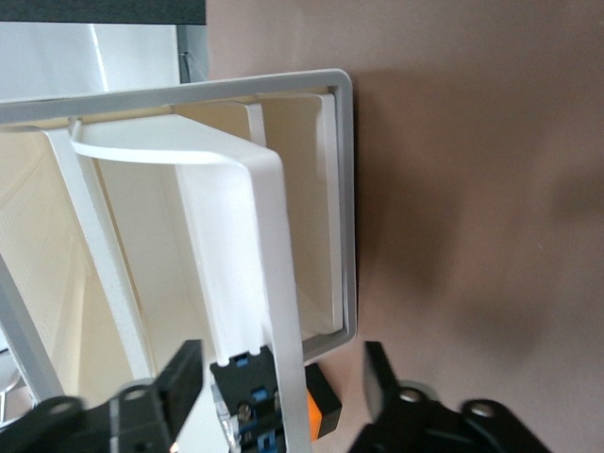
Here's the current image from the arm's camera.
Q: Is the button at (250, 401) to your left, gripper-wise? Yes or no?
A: Yes
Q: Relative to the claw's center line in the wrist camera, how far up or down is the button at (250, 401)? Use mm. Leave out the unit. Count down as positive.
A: 17
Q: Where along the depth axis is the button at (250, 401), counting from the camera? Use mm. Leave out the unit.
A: 168
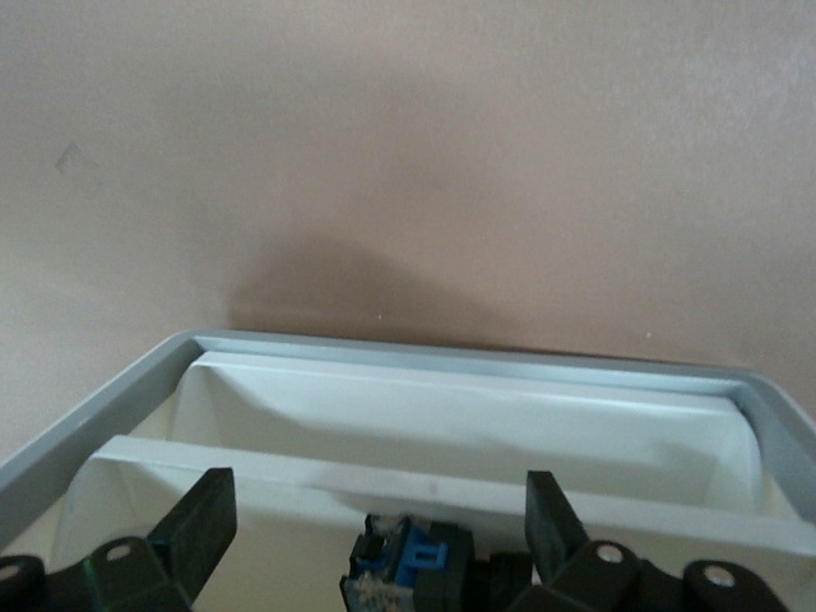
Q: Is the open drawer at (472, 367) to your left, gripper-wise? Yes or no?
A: No
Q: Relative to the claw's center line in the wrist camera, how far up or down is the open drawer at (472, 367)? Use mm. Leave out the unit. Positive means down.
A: -31
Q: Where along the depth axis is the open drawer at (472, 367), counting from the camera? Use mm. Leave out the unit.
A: 227
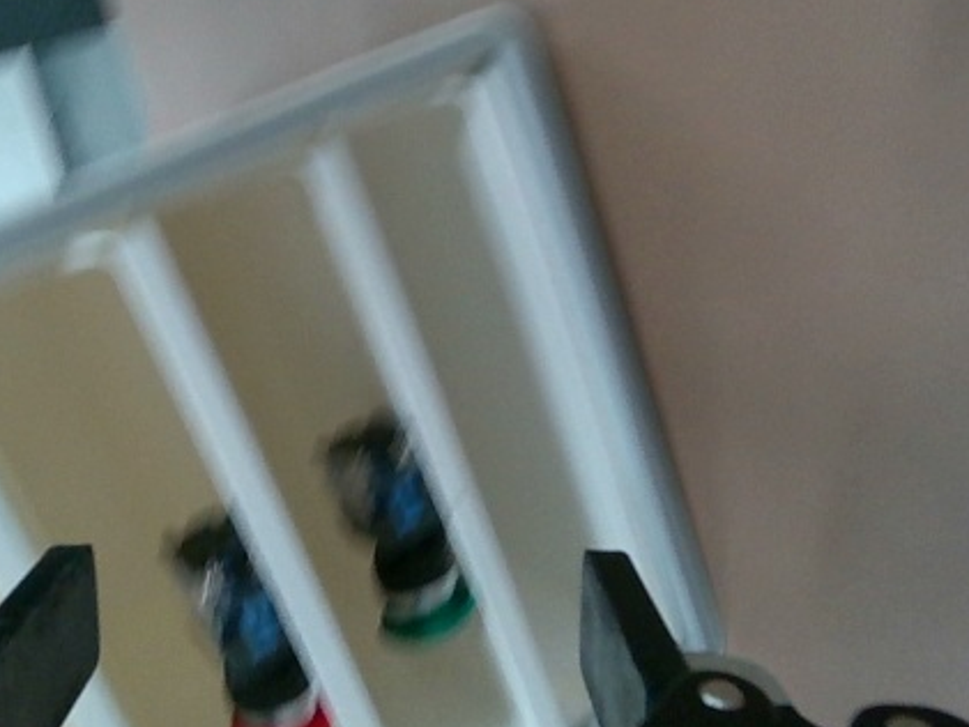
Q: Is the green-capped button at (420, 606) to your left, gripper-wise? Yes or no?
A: No
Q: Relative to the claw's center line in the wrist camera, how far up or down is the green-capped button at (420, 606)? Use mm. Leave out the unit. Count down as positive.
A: 77
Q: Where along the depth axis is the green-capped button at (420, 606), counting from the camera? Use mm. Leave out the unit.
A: 329
